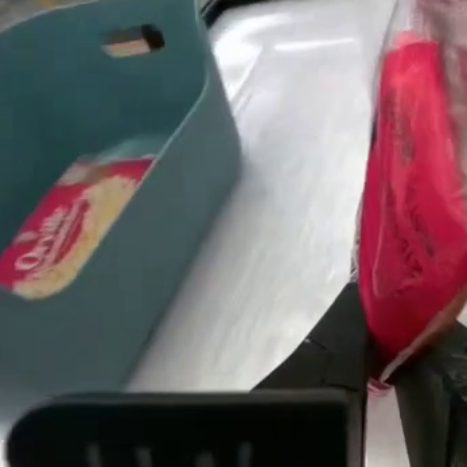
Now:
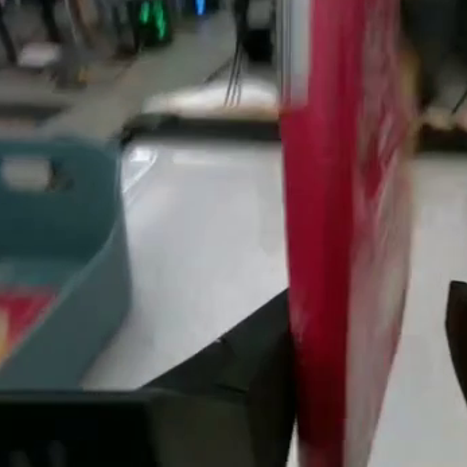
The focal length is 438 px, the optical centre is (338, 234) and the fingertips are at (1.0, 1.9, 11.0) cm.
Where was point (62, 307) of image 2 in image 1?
[166, 157]
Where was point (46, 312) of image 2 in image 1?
[152, 164]
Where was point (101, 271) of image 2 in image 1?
[199, 118]
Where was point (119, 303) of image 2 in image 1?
[229, 156]
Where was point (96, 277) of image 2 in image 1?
[195, 125]
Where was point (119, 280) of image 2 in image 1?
[223, 131]
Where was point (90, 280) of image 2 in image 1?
[190, 128]
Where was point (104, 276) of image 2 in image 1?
[204, 124]
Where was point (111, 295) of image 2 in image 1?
[218, 146]
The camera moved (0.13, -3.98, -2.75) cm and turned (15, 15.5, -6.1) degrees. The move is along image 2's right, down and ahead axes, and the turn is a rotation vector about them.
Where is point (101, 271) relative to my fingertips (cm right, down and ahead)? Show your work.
Match in image 1: (199, 118)
Lens distortion: small
With the camera's turn undone = (199, 118) rotated by (-15, -15.5, 6.1) degrees = (70, 207)
Shift in y = 207 - 271 = -64 px
Pixels from centre = 207 - 234 = -27 px
Depth = (focal length * move down - pixels from centre * move ahead) / shift = (438 * (-3.98) - (-27) * (-2.75)) / (-64) = (-1743.24 - 74.25) / (-64) = -1817.49 / (-64) = 28.4 cm
Right of the camera ≈ -15.6 cm
Down from the camera ≈ 2.4 cm
From the fingertips = (right, down, depth) - fingertips = (-15.6, 2.4, 28.4) - (1.0, 1.9, 11.0) = (-16.6, 0.5, 17.4) cm
Between the fingers? no
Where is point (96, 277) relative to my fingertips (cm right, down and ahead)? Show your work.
Match in image 1: (195, 125)
Lens distortion: small
With the camera's turn undone = (195, 125) rotated by (-15, -15.5, 6.1) degrees = (64, 213)
Shift in y = 213 - 277 = -64 px
Pixels from centre = 213 - 234 = -21 px
Depth = (focal length * move down - pixels from centre * move ahead) / shift = (438 * (-3.98) - (-21) * (-2.75)) / (-64) = (-1743.24 - 57.75) / (-64) = -1800.99 / (-64) = 28.1 cm
Right of the camera ≈ -15.7 cm
Down from the camera ≈ 2.8 cm
From the fingertips = (right, down, depth) - fingertips = (-15.7, 2.8, 28.1) - (1.0, 1.9, 11.0) = (-16.7, 0.9, 17.1) cm
Between the fingers? no
